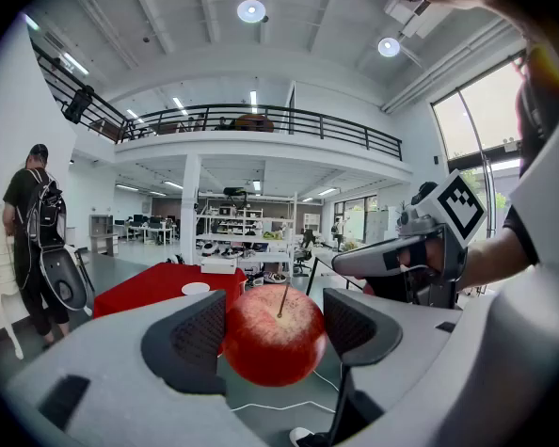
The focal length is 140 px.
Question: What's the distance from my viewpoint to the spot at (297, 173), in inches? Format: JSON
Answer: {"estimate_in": 164.1}

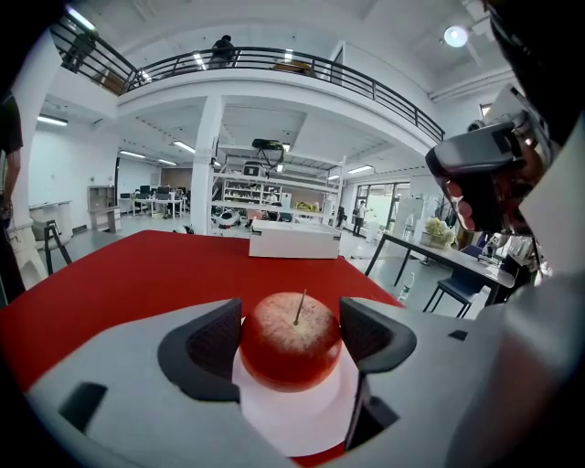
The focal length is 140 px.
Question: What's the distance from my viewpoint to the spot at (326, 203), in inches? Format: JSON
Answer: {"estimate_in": 87.4}

